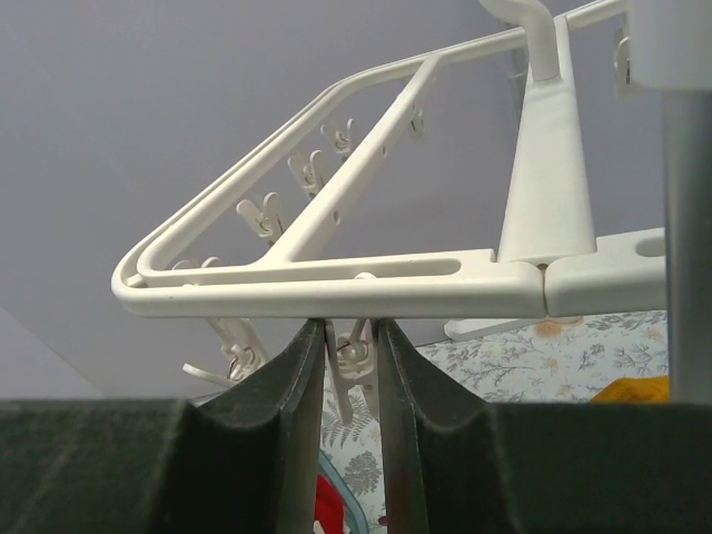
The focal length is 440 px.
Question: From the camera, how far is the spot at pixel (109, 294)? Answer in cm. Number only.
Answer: 76.5

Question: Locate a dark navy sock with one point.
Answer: Not found

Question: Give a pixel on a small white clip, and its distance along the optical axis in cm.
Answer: (358, 354), 14.6 centimeters

